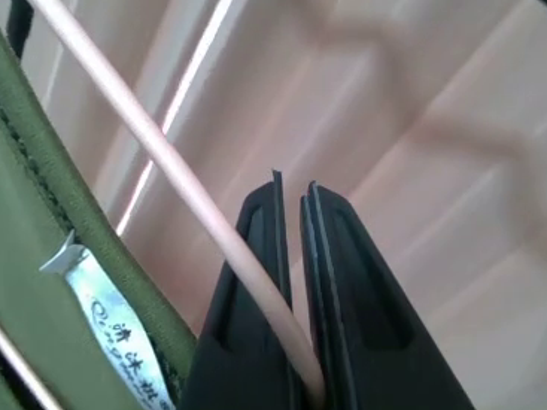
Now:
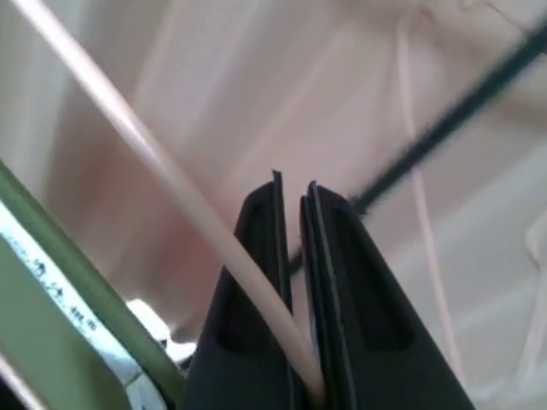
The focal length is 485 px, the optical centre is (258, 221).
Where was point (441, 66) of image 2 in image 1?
out of view
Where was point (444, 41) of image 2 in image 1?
out of view
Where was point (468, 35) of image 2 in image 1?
out of view
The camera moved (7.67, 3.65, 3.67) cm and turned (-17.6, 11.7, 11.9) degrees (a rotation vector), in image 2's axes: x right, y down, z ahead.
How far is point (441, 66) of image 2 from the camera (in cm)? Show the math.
Match in image 1: out of view, so can't triangulate
Depth ≈ 56.2 cm
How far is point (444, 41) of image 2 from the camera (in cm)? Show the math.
Match in image 1: out of view, so can't triangulate
Depth ≈ 53.7 cm
